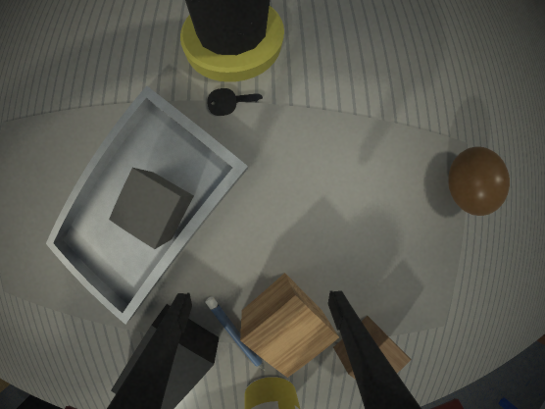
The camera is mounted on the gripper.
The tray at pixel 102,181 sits 0.19 meters from the camera.
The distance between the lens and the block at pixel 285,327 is 0.16 meters.
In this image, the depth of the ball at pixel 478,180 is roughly 0.17 meters.
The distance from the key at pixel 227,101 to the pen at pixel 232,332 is 0.20 meters.
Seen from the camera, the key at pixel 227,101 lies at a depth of 0.20 meters.
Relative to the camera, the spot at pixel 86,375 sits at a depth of 0.20 meters.
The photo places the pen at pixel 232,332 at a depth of 0.20 meters.
